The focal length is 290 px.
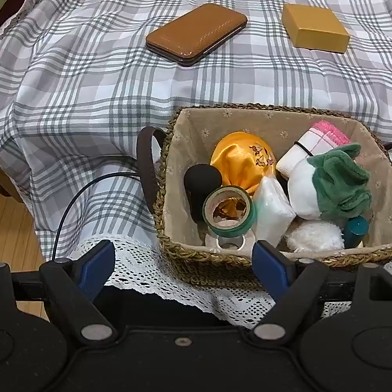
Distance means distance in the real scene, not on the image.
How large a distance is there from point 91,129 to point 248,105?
0.582 ft

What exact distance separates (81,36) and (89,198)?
23.5 cm

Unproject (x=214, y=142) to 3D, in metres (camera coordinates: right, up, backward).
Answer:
(0.022, 0.061, -0.329)

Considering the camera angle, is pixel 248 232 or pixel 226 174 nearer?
pixel 248 232

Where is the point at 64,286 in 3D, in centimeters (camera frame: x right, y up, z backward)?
(-3.9, -2.8, -7.9)

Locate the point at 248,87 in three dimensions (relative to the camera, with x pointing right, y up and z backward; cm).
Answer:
(6.0, 12.2, -31.3)

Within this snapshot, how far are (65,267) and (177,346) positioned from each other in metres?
0.060

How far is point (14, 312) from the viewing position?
0.197 feet

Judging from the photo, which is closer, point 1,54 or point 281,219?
point 281,219

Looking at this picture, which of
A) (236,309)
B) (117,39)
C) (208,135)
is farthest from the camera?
(117,39)

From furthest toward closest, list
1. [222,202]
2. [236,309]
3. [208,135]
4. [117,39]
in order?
[117,39] > [208,135] > [222,202] > [236,309]

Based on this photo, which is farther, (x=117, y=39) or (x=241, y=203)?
(x=117, y=39)

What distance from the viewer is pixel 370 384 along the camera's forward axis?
0.041 metres

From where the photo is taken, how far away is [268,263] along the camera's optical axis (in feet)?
0.397

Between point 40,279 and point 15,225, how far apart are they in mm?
954

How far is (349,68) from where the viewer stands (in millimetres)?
333

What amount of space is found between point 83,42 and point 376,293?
0.435m

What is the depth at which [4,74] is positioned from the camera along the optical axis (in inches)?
13.22

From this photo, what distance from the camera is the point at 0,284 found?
7.4 centimetres

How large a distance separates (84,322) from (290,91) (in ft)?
1.056

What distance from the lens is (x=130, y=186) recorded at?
0.339 m

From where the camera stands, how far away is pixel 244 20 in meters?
0.367

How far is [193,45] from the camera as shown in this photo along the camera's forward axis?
0.330 meters
